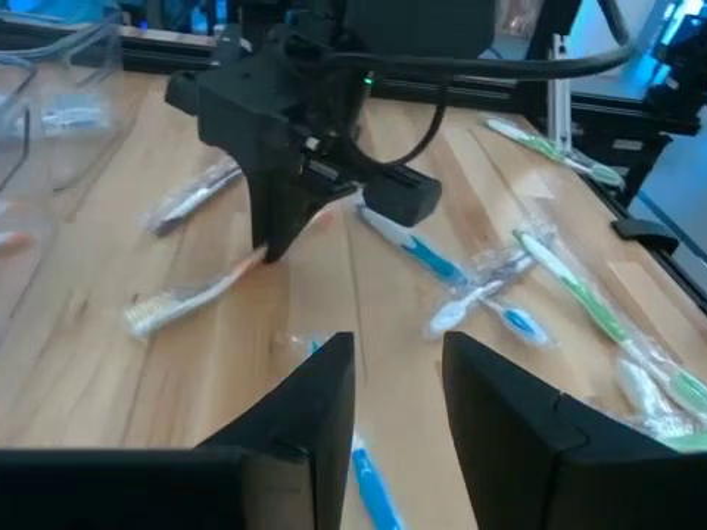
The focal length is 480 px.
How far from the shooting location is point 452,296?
33.7cm

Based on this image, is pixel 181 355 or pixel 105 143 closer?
pixel 181 355

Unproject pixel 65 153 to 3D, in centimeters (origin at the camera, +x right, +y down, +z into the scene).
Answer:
(-24.6, -9.5, 41.0)

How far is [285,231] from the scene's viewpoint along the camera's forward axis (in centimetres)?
32.1

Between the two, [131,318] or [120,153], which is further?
[120,153]

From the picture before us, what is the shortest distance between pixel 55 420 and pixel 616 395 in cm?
30.9

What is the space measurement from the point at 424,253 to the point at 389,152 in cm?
18.4

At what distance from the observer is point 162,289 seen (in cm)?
30.5

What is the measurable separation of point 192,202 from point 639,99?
69.2 cm

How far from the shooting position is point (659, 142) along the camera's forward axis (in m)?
0.693

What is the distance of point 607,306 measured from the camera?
1.098 feet

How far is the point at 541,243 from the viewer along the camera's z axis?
380mm

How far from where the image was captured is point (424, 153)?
516 mm

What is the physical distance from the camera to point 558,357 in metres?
0.305

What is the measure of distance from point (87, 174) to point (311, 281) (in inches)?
8.56

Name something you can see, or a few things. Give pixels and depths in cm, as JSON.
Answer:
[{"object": "blue toothbrush", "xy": [371, 486], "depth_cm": 21.7}]

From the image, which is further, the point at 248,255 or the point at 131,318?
the point at 248,255

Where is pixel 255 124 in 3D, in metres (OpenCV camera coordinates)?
(-0.051, -0.074, 0.251)
